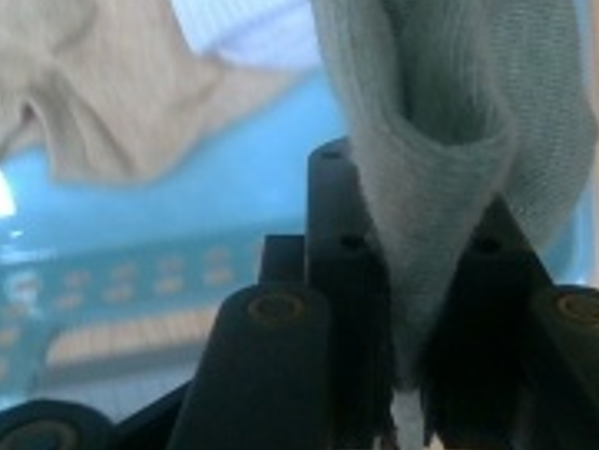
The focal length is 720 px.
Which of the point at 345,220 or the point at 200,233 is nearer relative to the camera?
the point at 345,220

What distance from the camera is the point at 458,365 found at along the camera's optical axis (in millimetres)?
82

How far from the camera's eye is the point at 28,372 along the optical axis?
0.188m

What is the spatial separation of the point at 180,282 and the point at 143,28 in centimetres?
8.1

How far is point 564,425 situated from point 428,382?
0.023 m

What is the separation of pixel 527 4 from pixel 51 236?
0.652 feet

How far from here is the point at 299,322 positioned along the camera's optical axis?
0.073 metres

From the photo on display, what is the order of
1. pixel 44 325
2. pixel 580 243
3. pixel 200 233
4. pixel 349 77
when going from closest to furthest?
pixel 349 77 → pixel 580 243 → pixel 44 325 → pixel 200 233

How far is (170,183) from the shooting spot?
0.807ft

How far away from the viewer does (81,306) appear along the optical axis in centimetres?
21.7

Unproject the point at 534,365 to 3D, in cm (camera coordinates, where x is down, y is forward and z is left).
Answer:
(1.4, 7.4, -2.4)

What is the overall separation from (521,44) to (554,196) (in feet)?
0.070

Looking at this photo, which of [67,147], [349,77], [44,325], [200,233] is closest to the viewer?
[349,77]

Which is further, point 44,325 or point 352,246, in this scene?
point 44,325

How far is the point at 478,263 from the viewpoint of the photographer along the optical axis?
0.080 metres

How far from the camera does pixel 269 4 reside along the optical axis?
21.4cm

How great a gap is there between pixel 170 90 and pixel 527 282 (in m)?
0.172

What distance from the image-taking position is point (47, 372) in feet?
0.614

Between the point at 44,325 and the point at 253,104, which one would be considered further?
the point at 253,104

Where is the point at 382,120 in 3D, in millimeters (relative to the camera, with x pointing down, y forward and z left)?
(-11, 78, -9)

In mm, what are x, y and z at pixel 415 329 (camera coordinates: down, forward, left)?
(12, 85, -14)

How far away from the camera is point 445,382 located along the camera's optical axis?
0.084 m

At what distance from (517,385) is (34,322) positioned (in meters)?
0.166
